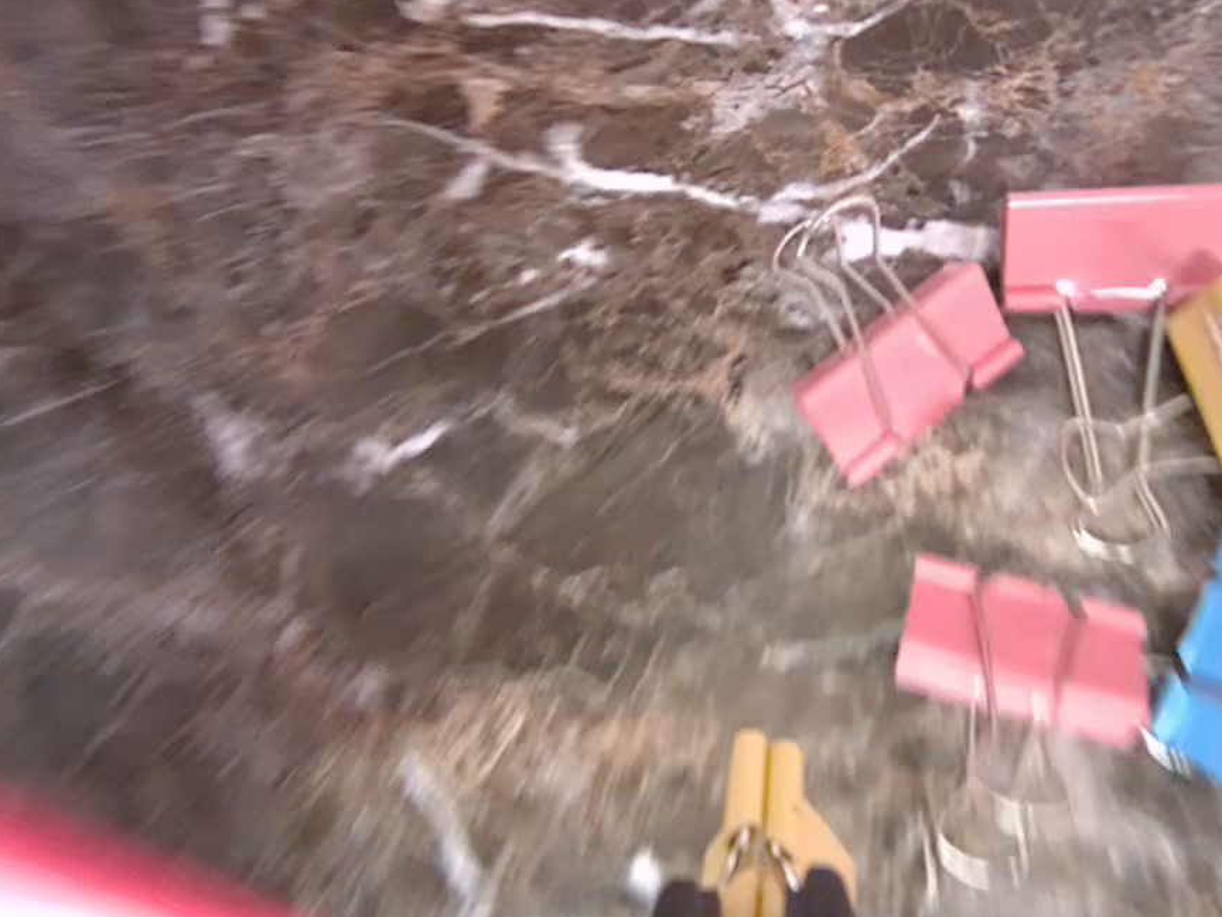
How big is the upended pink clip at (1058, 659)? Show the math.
True span: about 5.0 cm
Edge pixels: (907, 621), (1147, 682)
Apparent span = sqrt((1147 - 907)^2 + (682 - 621)^2) = 248 px
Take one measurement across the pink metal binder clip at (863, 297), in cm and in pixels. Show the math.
True span: about 6.0 cm
Edge pixels: (811, 216), (942, 418)
Apparent span = sqrt((942 - 811)^2 + (418 - 216)^2) = 241 px
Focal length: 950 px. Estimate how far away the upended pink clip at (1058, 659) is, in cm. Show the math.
Depth = focal length * true span / apparent span = 950 * 5.0 / 248 = 19.2 cm
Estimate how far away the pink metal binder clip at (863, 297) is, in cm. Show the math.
Depth = focal length * true span / apparent span = 950 * 6.0 / 241 = 23.7 cm
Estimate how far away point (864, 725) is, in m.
0.221
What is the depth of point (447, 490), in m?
0.248
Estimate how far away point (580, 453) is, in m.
0.245
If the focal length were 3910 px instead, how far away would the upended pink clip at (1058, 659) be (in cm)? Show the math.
Depth = focal length * true span / apparent span = 3910 * 5.0 / 248 = 78.8 cm
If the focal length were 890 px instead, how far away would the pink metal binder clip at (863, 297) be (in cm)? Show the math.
Depth = focal length * true span / apparent span = 890 * 6.0 / 241 = 22.2 cm
